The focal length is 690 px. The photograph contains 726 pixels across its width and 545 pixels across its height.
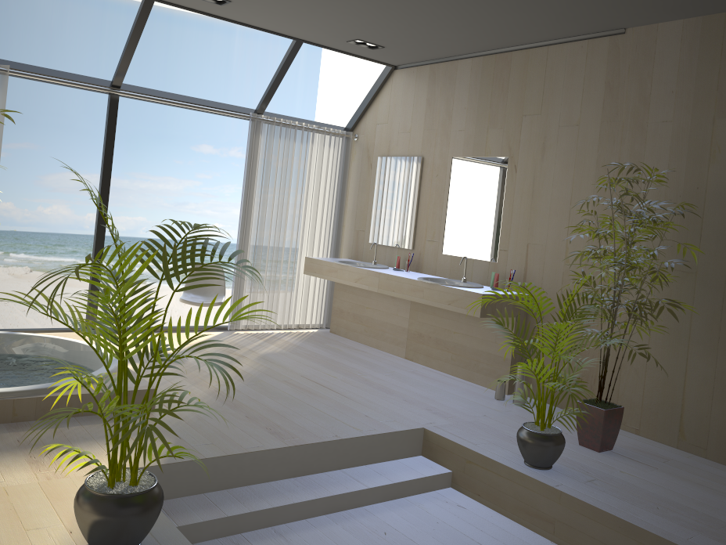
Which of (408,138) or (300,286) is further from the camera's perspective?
(300,286)

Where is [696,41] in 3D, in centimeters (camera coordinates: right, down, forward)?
(215, -149, 436)

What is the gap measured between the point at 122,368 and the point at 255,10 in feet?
12.2

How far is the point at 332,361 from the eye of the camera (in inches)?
232

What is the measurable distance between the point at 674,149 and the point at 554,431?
80.7 inches

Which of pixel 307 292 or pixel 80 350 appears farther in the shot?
pixel 307 292

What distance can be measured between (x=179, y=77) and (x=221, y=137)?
5.54ft

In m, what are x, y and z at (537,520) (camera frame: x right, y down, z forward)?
(0.89, 1.26, 3.63)

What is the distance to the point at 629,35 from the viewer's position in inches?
187

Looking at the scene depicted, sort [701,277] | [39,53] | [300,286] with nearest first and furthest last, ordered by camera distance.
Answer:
[701,277]
[300,286]
[39,53]

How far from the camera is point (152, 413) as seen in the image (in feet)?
13.3

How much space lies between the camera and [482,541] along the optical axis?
11.4 ft

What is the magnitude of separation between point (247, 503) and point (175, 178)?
45.3 ft

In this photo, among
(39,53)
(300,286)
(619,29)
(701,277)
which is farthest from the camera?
(39,53)

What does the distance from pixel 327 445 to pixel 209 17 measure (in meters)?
14.5

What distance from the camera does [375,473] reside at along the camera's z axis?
13.0ft

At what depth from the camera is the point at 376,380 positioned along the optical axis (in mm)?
5410

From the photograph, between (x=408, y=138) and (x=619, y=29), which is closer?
(x=619, y=29)

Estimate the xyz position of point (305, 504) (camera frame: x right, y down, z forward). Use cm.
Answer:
(-28, 114, 350)

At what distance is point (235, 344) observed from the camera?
242 inches

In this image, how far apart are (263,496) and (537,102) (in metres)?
3.58

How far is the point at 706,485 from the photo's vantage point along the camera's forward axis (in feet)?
12.5

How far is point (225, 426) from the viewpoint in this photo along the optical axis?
395 cm
